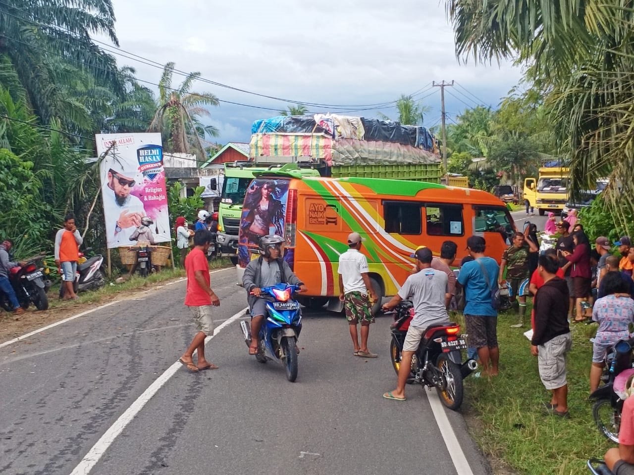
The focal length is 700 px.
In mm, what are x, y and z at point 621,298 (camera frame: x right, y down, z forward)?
(3070, 612, 7074)

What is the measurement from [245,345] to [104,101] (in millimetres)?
34848

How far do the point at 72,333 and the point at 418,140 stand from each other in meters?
14.8

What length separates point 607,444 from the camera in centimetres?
621

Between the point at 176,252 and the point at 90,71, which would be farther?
the point at 90,71

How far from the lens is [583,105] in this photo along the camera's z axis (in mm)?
8477

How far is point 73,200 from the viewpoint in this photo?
59.9 ft

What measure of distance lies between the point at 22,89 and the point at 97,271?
39.1 ft

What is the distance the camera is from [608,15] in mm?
6738

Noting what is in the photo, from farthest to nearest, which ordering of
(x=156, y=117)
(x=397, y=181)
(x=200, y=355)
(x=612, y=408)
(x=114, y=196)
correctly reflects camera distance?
(x=156, y=117)
(x=114, y=196)
(x=397, y=181)
(x=200, y=355)
(x=612, y=408)

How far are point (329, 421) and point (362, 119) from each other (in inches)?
624

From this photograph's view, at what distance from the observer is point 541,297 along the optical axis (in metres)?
6.84

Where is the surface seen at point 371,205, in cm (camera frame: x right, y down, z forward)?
(100, -60, 1298)

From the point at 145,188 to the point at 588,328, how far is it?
11.5 m

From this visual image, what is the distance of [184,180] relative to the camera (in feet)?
106

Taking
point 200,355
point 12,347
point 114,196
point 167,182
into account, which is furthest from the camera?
point 167,182

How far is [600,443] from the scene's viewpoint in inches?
245

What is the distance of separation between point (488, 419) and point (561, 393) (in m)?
0.77

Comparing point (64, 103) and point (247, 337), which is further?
point (64, 103)

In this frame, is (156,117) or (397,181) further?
(156,117)

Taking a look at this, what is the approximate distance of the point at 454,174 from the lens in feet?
165

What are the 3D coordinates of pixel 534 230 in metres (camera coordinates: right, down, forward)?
(4.11, -0.13, 13.25)

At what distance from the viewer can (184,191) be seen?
96.3ft
